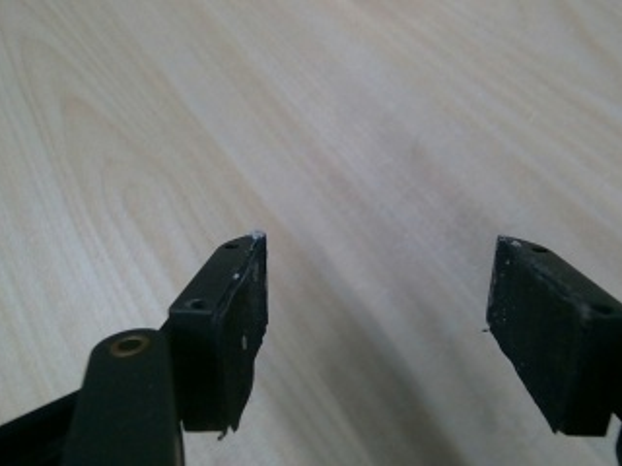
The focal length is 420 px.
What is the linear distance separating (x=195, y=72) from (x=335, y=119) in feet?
0.202

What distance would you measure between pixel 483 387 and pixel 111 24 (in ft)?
0.670

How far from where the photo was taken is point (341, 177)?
151mm

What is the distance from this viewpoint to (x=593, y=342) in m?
0.065

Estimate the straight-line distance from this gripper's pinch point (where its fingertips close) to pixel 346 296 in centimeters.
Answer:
2.8

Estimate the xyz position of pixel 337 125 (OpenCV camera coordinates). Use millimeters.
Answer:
(10, -41, 158)

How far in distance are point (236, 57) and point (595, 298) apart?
6.14 inches

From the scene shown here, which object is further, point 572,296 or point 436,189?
point 436,189

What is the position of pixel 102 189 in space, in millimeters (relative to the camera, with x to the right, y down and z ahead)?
(-76, -16, 159)

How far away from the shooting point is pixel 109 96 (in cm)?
17.4

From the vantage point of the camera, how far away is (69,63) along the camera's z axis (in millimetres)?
182

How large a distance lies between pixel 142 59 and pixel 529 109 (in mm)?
156

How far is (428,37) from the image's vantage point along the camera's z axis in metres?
0.168

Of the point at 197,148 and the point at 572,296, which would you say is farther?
the point at 197,148

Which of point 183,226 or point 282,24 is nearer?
point 183,226

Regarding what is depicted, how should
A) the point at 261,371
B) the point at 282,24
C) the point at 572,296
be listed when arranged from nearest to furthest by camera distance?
1. the point at 572,296
2. the point at 261,371
3. the point at 282,24

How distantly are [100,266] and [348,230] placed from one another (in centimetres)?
8.6

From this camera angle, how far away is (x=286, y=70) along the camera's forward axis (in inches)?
6.66

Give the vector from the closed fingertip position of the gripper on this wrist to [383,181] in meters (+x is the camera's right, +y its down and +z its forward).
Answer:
(0.010, -0.025, 0.037)

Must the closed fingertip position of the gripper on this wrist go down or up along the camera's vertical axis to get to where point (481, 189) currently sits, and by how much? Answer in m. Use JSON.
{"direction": "up", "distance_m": 0.022}

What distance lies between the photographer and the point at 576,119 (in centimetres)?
14.9

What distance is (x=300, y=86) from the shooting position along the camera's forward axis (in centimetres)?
16.6

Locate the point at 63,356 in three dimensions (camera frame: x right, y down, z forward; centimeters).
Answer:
(-7.9, 3.9, 13.9)

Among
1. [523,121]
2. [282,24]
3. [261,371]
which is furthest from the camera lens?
[282,24]

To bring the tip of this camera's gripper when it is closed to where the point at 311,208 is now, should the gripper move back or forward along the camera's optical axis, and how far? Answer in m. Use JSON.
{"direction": "forward", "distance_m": 0.036}

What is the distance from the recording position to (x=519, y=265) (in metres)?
0.084

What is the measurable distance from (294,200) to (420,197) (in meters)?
0.044
